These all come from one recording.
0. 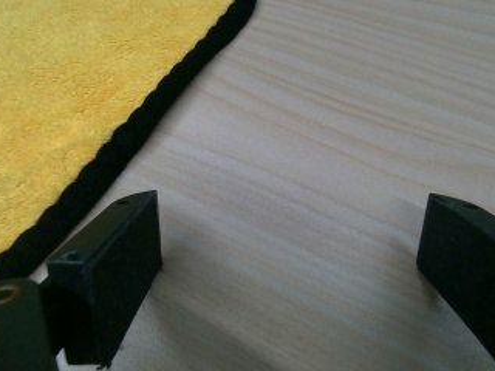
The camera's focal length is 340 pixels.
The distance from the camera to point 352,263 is one hundred six millimetres.
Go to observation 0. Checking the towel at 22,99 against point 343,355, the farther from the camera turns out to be the towel at 22,99.
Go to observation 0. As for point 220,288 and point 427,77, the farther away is point 427,77.
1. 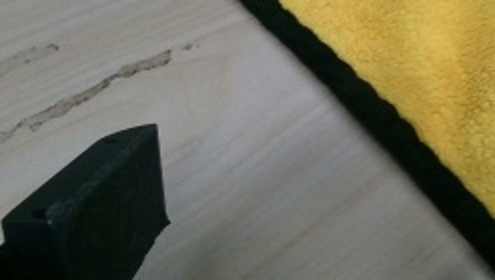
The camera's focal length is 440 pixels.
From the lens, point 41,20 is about one hundred fifty-eight millimetres away.
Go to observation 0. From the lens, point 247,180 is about one hundred twenty-one millimetres away.
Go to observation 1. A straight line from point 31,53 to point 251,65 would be seventy-two millimetres long.
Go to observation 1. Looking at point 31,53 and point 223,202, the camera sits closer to point 223,202.
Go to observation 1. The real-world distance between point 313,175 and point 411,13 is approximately seventy-four millimetres.
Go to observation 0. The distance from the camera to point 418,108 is one hundred thirty-four millimetres.
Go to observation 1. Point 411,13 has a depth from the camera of one hundred fifty millimetres.
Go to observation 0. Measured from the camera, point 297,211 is one hundred fifteen millimetres away.
